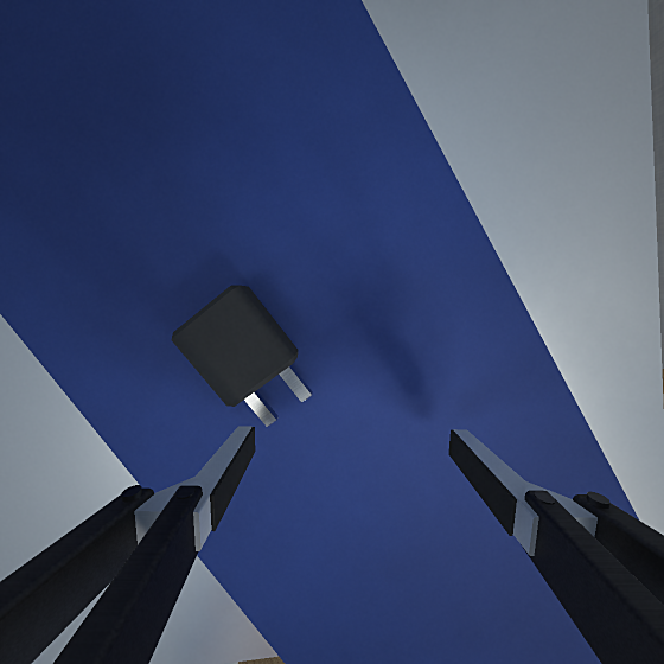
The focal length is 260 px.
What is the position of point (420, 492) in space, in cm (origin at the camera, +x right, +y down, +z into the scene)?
(4.9, 8.9, 14.3)

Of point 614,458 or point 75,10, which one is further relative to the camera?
point 614,458

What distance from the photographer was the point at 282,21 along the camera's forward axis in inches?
4.33

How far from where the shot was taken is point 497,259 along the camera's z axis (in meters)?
0.122

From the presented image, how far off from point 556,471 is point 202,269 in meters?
0.212

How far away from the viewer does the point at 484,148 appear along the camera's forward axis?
116 mm

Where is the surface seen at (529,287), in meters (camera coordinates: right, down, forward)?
(0.095, -0.021, 0.124)

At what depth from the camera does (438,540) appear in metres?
0.147

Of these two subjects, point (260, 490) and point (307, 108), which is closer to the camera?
point (307, 108)

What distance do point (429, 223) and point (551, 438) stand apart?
128mm

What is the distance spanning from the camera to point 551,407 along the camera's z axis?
5.22 inches

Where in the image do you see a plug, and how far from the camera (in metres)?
(240, 350), 0.115 metres

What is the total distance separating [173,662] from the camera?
0.557ft

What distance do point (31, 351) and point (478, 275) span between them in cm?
23.4

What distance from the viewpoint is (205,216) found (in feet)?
0.406

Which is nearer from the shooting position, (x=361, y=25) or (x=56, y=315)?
(x=361, y=25)

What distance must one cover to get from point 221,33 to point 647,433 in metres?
0.279

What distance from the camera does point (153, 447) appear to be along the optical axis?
145 millimetres
